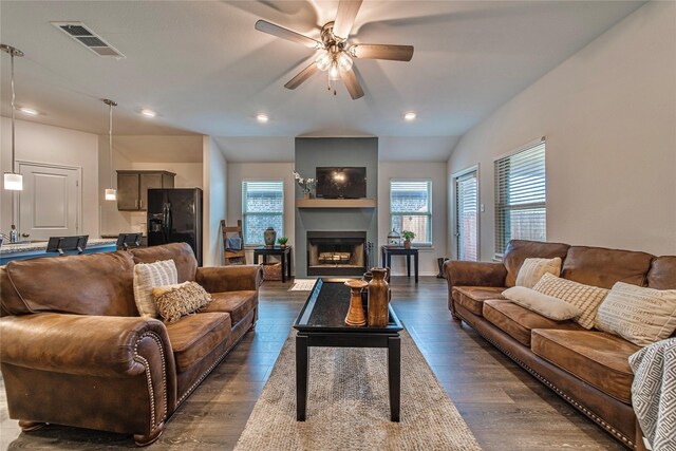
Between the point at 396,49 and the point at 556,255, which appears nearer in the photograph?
the point at 396,49

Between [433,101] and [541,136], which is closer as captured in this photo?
[541,136]

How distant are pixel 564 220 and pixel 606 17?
1.75 metres

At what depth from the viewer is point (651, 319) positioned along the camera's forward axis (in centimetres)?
151

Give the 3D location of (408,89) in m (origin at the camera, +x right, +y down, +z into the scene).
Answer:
(0.86, -1.67, 3.34)

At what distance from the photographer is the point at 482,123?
4406mm

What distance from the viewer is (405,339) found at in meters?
2.66

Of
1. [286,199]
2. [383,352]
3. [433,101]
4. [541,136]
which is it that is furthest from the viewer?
[286,199]

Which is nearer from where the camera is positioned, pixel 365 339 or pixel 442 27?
pixel 365 339

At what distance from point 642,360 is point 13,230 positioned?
674 centimetres

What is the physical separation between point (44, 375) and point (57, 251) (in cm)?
227

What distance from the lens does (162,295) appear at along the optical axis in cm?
200

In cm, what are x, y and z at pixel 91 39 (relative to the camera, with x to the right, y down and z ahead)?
(-217, -163, 240)

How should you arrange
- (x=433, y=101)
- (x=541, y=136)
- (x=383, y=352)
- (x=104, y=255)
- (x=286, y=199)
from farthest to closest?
(x=286, y=199), (x=433, y=101), (x=541, y=136), (x=383, y=352), (x=104, y=255)

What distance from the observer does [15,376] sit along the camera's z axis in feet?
4.77

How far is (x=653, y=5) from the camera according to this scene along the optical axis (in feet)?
6.47

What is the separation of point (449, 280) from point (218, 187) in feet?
14.9

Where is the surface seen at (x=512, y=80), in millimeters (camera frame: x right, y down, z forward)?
(2021, -1673, 3160)

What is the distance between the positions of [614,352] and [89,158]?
7.26 metres

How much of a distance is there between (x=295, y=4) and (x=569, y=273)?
3.06 m

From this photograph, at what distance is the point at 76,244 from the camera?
10.4 feet

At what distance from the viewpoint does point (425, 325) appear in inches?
118

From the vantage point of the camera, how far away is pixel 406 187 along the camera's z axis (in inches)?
231
